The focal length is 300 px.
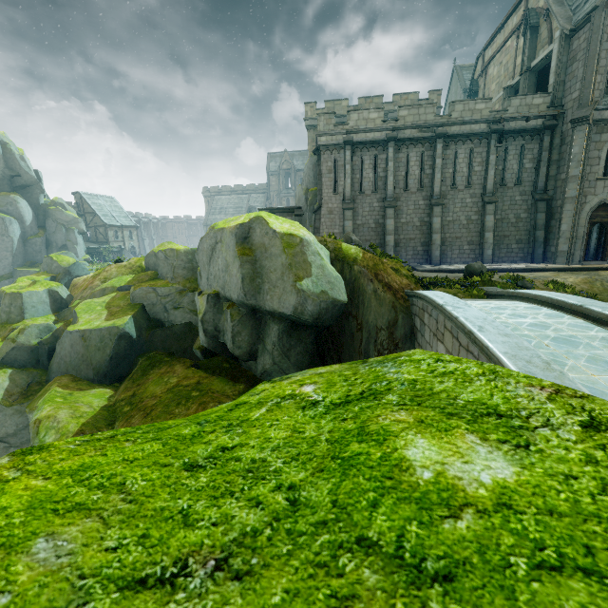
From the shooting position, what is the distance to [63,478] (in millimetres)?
917

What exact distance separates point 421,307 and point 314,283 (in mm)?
3804

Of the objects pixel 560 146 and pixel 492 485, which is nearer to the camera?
pixel 492 485

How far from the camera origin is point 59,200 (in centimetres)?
4538

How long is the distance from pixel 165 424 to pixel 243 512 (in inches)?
29.1

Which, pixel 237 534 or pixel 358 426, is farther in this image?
pixel 358 426

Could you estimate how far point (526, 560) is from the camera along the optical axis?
0.58 meters

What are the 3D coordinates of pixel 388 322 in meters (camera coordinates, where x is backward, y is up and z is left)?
(-11.98, -0.73, -3.31)

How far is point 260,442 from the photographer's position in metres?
1.00

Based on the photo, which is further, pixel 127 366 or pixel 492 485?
pixel 127 366

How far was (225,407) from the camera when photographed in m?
1.35

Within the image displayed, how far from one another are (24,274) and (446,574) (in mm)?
52474

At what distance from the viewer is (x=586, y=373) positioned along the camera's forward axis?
4.80 meters

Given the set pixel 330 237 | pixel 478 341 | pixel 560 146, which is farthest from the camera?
pixel 560 146

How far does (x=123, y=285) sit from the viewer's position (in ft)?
62.4

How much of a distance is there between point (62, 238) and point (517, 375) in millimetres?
56313

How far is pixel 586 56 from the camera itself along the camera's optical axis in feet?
56.9

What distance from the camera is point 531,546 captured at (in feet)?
1.98

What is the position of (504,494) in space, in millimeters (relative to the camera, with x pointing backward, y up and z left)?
(-701, -439, -463)

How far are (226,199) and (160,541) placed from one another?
3110 inches

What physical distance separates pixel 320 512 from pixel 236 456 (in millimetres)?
345

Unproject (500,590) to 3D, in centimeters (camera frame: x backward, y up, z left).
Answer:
(-55, -52, -35)

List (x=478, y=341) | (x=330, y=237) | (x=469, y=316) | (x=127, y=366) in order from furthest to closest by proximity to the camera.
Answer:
(x=127, y=366)
(x=330, y=237)
(x=469, y=316)
(x=478, y=341)
